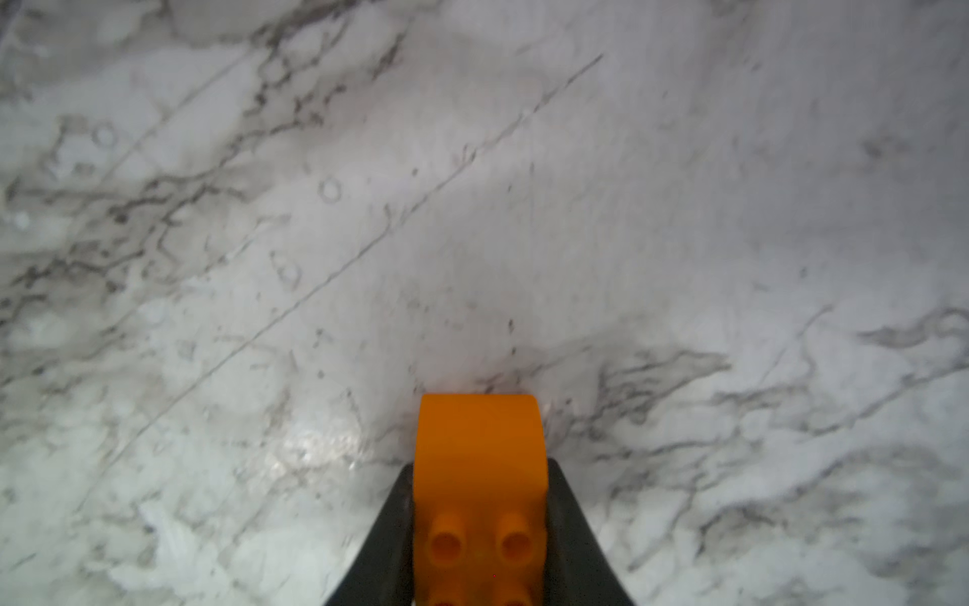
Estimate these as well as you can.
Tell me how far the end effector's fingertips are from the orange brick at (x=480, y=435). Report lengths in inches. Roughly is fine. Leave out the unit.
1
